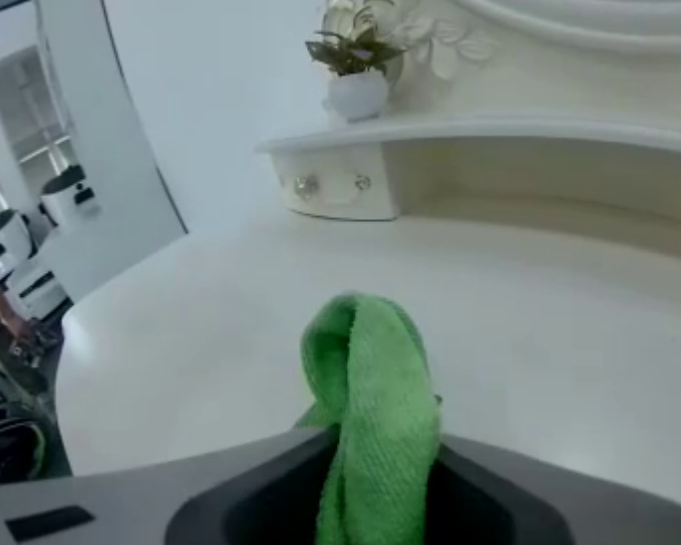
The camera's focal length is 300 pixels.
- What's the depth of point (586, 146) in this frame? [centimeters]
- 21.0 centimeters
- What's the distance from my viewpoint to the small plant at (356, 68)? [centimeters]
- 26.9 centimeters
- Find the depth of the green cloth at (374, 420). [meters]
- 0.082 meters
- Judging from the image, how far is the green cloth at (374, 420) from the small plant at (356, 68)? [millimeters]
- 310 millimeters
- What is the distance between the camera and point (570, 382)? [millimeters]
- 106 millimeters
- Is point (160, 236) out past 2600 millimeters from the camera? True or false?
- False
